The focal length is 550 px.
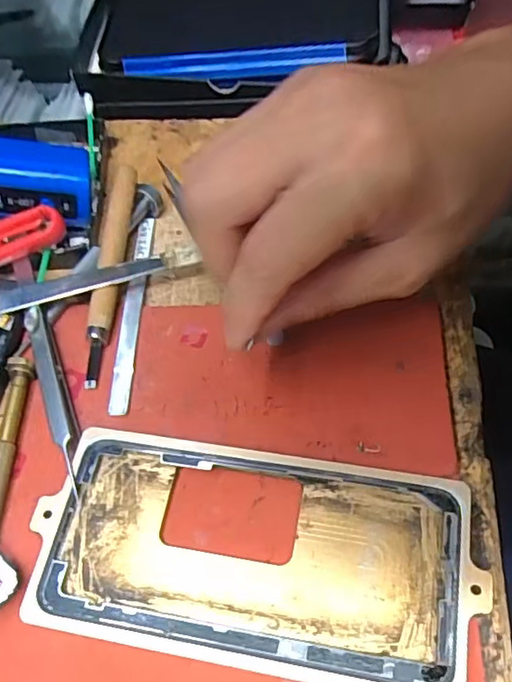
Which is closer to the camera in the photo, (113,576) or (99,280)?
(113,576)

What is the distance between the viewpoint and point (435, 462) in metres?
0.228

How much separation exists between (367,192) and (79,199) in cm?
18.0

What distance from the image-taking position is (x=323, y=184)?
0.605 feet

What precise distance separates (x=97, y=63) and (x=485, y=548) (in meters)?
0.364

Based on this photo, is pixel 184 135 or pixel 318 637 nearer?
pixel 318 637

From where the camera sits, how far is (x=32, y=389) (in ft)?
0.840

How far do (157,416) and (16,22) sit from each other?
51.4cm

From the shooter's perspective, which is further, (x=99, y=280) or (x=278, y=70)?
(x=278, y=70)

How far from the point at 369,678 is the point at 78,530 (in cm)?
12.6

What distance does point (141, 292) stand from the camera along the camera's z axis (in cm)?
29.2

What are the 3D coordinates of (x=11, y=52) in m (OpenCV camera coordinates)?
(-0.241, -0.269, 0.604)

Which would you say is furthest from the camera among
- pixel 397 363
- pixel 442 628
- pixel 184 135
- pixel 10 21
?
pixel 10 21

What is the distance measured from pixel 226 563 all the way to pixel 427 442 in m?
0.101

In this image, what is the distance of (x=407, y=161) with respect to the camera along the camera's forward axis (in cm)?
17.9

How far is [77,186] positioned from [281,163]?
6.01 inches

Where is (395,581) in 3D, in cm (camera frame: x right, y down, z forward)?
(5.3, 9.3, 19.7)

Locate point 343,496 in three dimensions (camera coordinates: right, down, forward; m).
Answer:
(0.036, 0.066, 0.219)

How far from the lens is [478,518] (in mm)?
219

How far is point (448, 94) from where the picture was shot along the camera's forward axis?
201 mm

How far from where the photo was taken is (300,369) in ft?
0.854

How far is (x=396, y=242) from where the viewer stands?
213mm

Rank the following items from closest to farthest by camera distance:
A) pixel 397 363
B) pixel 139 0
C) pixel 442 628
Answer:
pixel 442 628, pixel 397 363, pixel 139 0
